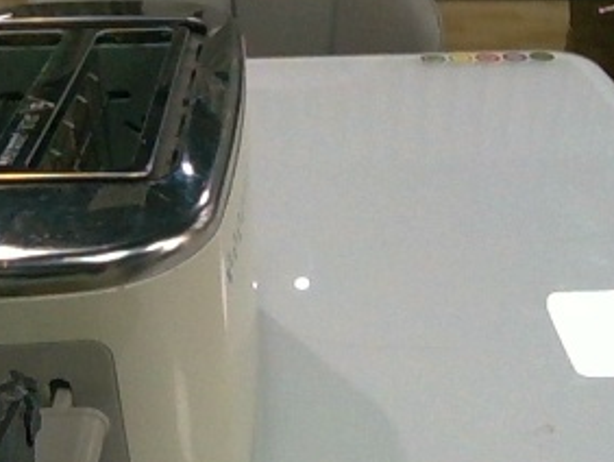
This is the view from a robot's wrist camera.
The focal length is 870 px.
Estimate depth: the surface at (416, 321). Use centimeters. roughly 53.2 cm
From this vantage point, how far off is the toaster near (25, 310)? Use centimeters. roughly 25.3 cm
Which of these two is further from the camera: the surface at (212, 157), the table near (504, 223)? the table near (504, 223)
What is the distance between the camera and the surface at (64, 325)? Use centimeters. roughly 25.7 cm
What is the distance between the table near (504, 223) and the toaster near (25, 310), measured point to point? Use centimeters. roughly 43.4 cm
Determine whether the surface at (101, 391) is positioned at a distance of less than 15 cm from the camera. no
